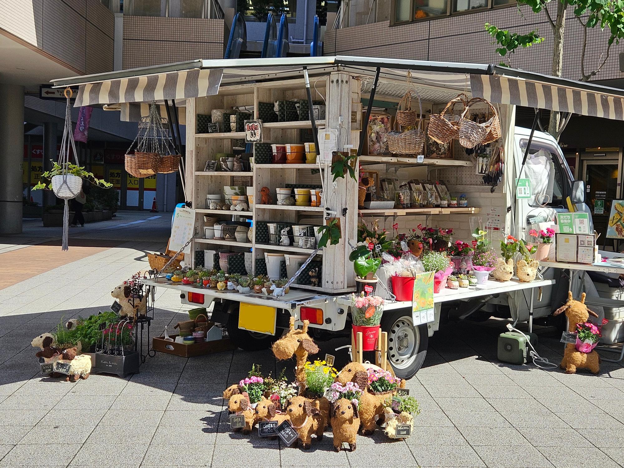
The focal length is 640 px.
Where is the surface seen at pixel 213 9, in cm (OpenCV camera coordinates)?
(-268, -608, 1725)

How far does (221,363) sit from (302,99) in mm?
2764

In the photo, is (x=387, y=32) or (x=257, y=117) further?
(x=387, y=32)

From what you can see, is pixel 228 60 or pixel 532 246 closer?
pixel 228 60

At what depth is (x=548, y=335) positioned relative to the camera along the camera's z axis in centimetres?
822

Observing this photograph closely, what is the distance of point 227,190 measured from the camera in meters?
6.79

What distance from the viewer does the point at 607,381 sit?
245 inches

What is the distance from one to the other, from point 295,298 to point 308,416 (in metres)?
1.28

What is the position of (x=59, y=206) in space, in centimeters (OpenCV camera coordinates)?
(-892, -96, 2247)

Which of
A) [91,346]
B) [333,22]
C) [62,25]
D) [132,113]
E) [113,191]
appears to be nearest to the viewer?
[91,346]

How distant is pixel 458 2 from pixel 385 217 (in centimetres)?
905

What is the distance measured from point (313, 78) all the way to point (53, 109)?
812 inches

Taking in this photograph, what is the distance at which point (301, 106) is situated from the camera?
6098 mm

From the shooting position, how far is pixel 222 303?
257 inches

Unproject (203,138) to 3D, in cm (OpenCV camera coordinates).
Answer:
(-118, -104, 695)

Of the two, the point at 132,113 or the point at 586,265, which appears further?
the point at 132,113

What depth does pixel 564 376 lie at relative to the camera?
6316 millimetres

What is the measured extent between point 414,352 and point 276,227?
179 cm

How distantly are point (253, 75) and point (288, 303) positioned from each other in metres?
2.25

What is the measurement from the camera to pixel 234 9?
65.2 ft

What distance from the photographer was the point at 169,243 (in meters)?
7.04

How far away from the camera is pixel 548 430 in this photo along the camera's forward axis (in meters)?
4.82

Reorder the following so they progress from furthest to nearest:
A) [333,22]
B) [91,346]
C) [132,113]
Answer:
[333,22], [132,113], [91,346]
